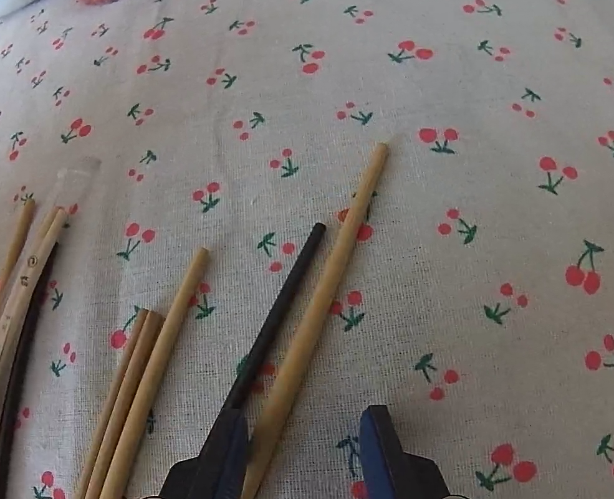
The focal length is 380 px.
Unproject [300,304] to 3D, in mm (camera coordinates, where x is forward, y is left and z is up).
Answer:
(140, 2, -17)

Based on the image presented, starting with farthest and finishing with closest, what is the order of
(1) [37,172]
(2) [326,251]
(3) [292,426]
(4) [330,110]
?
(1) [37,172] → (4) [330,110] → (2) [326,251] → (3) [292,426]

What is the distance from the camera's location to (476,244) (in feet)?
0.447

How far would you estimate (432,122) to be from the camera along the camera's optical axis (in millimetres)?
157

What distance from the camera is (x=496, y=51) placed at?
0.543ft

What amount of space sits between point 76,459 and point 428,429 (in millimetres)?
115

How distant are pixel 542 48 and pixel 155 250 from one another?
174 millimetres

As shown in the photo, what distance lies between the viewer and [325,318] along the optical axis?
0.446ft

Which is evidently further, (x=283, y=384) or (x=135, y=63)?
(x=135, y=63)

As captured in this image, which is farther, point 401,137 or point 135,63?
point 135,63

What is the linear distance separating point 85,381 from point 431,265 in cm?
12.1

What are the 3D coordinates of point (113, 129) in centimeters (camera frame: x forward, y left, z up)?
(18.5, 8.4, 5.4)

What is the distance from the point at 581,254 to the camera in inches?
5.04

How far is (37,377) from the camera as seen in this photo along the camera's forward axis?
148mm

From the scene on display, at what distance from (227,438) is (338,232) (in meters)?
0.073

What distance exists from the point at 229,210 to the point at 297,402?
0.069m

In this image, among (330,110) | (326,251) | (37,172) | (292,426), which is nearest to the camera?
(292,426)

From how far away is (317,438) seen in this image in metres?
0.122

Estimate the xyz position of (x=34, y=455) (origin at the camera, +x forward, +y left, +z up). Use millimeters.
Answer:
(134, 100, -72)

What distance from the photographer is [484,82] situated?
0.526 feet

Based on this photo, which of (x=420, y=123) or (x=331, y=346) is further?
(x=420, y=123)

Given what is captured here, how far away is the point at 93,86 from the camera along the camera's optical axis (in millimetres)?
201

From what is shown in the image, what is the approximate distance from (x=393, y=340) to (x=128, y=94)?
0.158 metres
